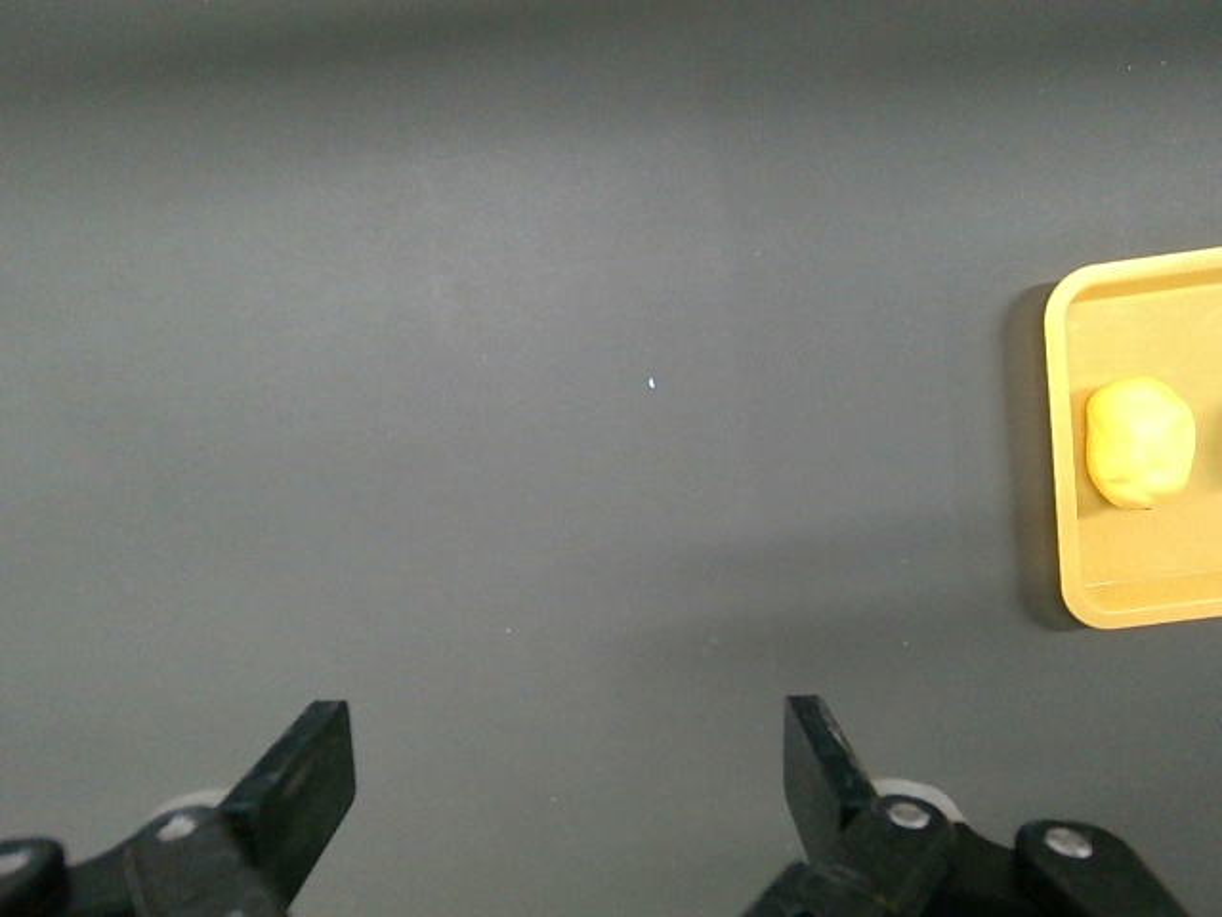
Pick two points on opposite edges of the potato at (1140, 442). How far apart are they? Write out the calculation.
Physical size ≈ 9.3 cm
Opposite edges: (1140, 377), (1140, 509)
Size in the image = 509 − 377 = 132 px
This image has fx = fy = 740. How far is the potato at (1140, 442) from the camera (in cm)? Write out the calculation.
Depth = focal length × physical size / size in the image = 740 × 9.3 / 132 = 52.1 cm
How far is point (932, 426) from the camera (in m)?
0.553
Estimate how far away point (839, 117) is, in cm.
52.9
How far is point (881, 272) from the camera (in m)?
0.541
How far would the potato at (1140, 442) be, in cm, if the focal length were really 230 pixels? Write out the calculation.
Depth = focal length × physical size / size in the image = 230 × 9.3 / 132 = 16.2 cm
